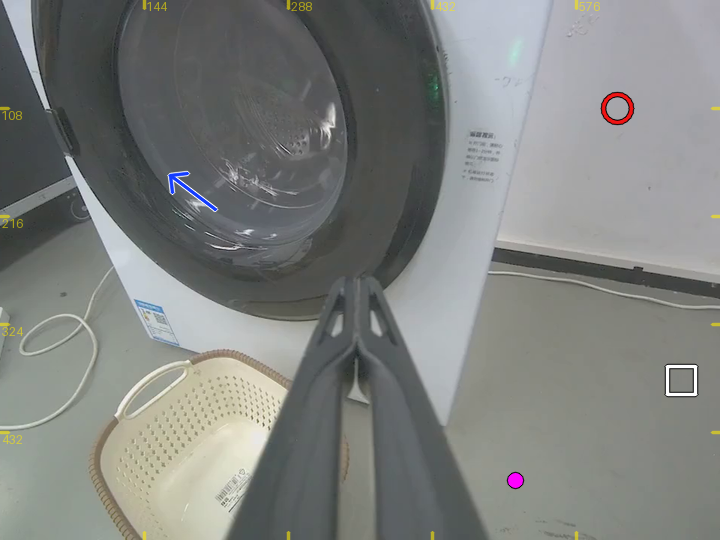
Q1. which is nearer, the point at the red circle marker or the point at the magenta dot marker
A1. the point at the magenta dot marker

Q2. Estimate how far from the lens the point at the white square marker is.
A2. 705 mm

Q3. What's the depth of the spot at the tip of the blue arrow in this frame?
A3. 496 mm

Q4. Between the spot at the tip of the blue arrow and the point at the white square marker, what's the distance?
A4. 968 mm

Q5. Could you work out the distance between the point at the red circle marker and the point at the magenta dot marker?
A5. 723 mm

